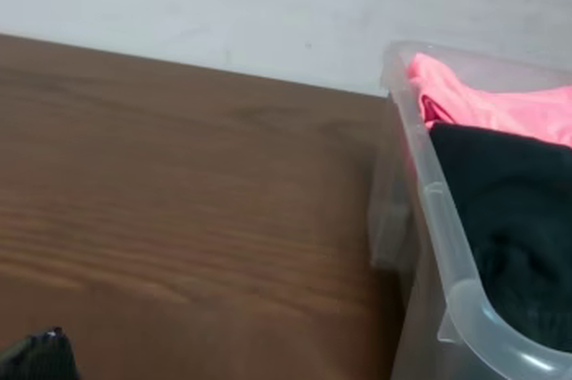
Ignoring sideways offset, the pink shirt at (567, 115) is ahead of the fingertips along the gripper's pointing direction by twenty-three centimetres.
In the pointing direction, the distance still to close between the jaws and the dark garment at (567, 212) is twelve centimetres.
